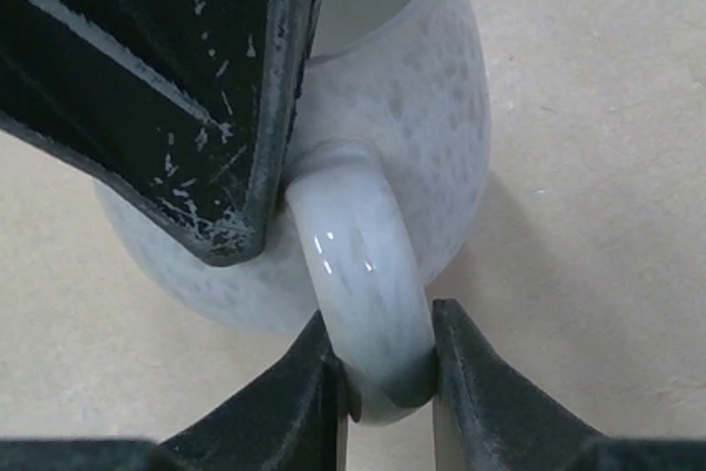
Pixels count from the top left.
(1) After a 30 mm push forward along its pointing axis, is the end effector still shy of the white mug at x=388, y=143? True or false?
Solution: false
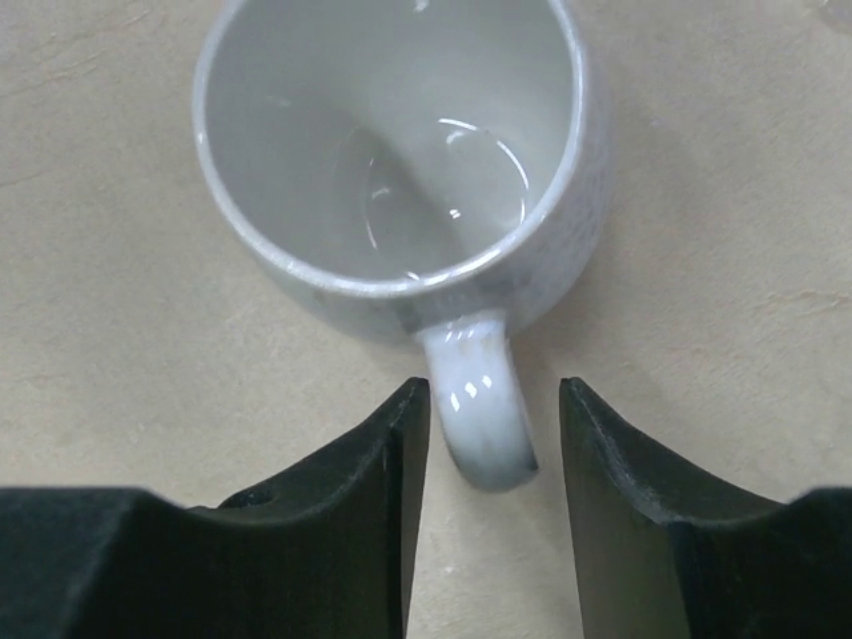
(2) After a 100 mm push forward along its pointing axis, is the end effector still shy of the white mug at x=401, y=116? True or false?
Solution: false
